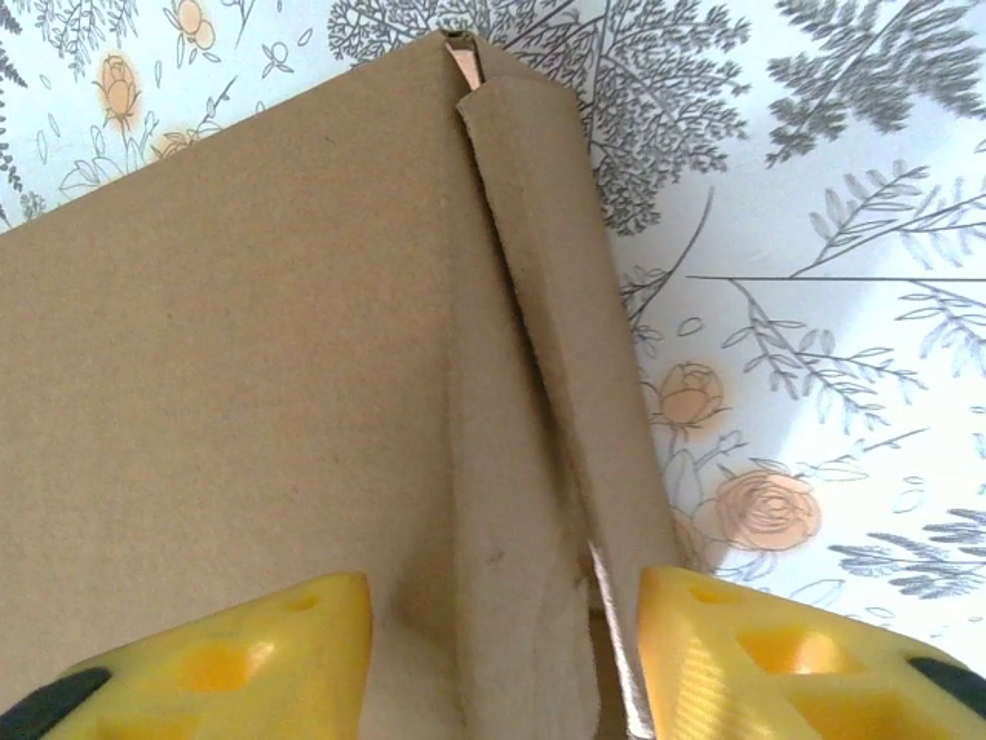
Is the gap between the fingertips and the brown cardboard box at [327, 343] smaller than 100 mm?
=> yes
